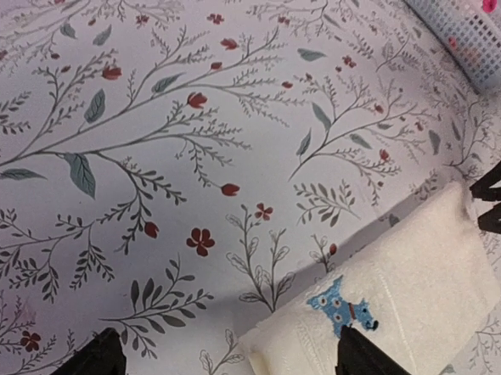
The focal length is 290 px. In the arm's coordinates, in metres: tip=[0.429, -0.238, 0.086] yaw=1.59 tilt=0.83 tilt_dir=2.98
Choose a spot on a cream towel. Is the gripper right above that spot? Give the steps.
Cream towel: at (423, 282)
Where the gripper would land: (207, 329)
Gap right in the picture ≈ 0.160 m
Gap up in the picture ≈ 0.021 m
Picture right, in the arm's axes = (cos(yaw), sin(yaw)) = (cos(1.59), sin(1.59)) = (-0.019, 1.000)
Picture up, in the arm's axes = (-sin(yaw), cos(yaw)) = (-1.000, -0.019)
Move = gap right · picture right + gap up · picture up = 0.160 · (-0.019, 1.000) + 0.021 · (-1.000, -0.019) = (-0.024, 0.160) m
Target = tip + move = (0.429, -0.238) + (-0.024, 0.160) = (0.405, -0.078) m
Length of the move = √((-0.024)² + 0.160²) = 0.162 m
Lined up (within 0.02 m)? 0.162 ≥ 0.02, so no
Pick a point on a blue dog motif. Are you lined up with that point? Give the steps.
Blue dog motif: at (338, 310)
Where the gripper would land: (207, 329)
Gap right in the picture ≈ 0.076 m
Gap up in the picture ≈ 0.010 m
Picture right, in the arm's axes = (cos(yaw), sin(yaw)) = (cos(1.59), sin(1.59)) = (-0.019, 1.000)
Picture up, in the arm's axes = (-sin(yaw), cos(yaw)) = (-1.000, -0.019)
Move = gap right · picture right + gap up · picture up = 0.076 · (-0.019, 1.000) + 0.010 · (-1.000, -0.019) = (-0.011, 0.076) m
Target = tip + move = (0.429, -0.238) + (-0.011, 0.076) = (0.418, -0.162) m
Length of the move = √((-0.011)² + 0.076²) = 0.077 m
Lined up (within 0.02 m)? 0.077 ≥ 0.02, so no
